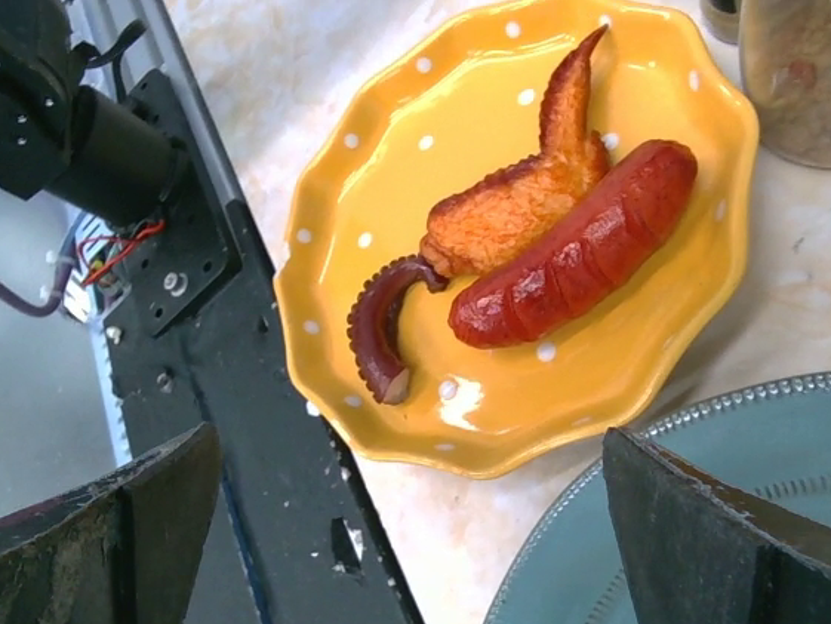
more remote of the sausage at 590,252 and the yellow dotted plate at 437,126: The yellow dotted plate
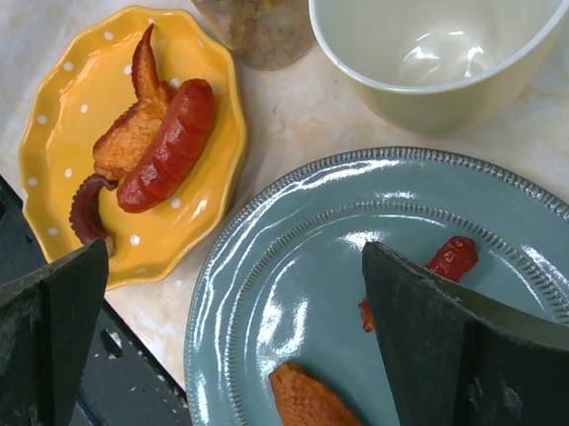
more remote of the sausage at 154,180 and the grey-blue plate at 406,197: The sausage
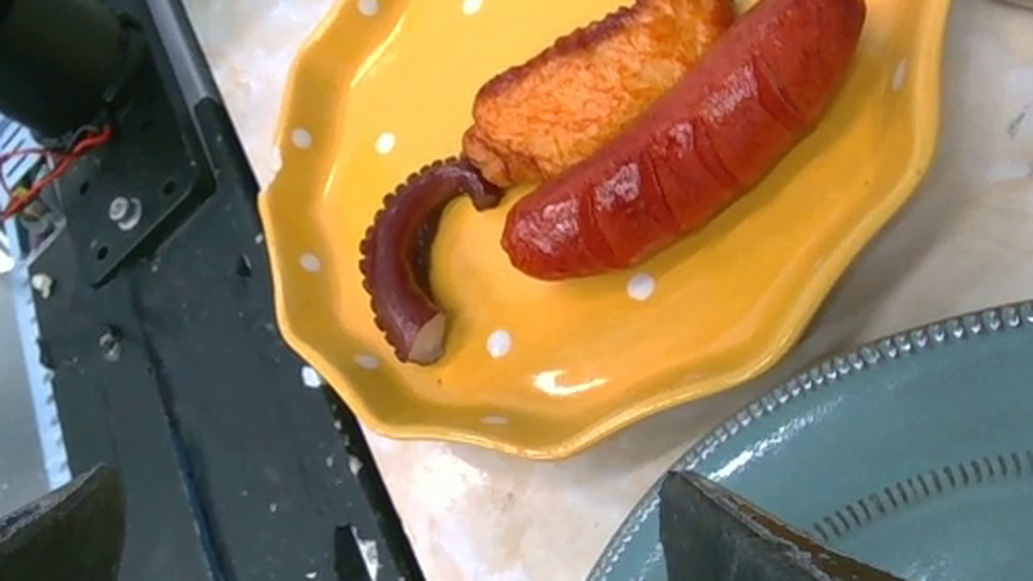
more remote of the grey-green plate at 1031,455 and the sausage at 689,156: The sausage
